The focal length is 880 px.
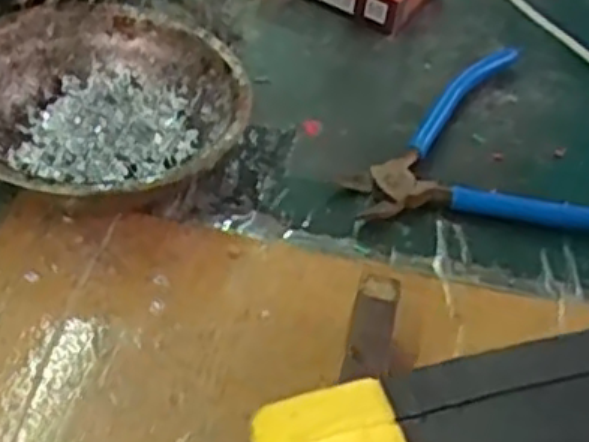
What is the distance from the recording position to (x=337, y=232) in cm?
37.5

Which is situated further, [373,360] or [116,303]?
[116,303]

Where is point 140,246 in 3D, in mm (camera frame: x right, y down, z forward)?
(-63, 10, 357)

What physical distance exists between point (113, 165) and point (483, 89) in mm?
195

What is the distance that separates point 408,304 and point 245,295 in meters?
0.065

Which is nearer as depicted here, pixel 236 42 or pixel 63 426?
pixel 63 426

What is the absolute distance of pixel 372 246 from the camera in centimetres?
37.3

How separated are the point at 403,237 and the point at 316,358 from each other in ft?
0.270

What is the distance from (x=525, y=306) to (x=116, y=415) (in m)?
0.169

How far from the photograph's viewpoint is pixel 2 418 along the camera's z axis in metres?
0.292

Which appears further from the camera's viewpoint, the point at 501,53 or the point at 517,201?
the point at 501,53

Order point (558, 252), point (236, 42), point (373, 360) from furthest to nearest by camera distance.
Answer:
point (236, 42), point (558, 252), point (373, 360)

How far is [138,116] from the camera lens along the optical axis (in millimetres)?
398

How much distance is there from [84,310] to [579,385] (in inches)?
9.28

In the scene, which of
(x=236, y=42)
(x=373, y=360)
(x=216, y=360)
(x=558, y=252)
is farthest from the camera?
(x=236, y=42)

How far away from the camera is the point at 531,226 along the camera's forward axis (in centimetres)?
39.0

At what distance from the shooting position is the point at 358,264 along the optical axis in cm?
36.0

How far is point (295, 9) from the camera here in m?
0.491

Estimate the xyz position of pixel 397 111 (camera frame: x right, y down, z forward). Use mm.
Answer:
(52, -55, 443)

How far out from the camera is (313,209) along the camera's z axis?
38.4cm

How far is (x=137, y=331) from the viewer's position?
0.324 metres

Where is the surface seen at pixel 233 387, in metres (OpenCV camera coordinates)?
(-0.022, 0.059, 0.311)

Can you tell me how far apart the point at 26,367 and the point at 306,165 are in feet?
0.521
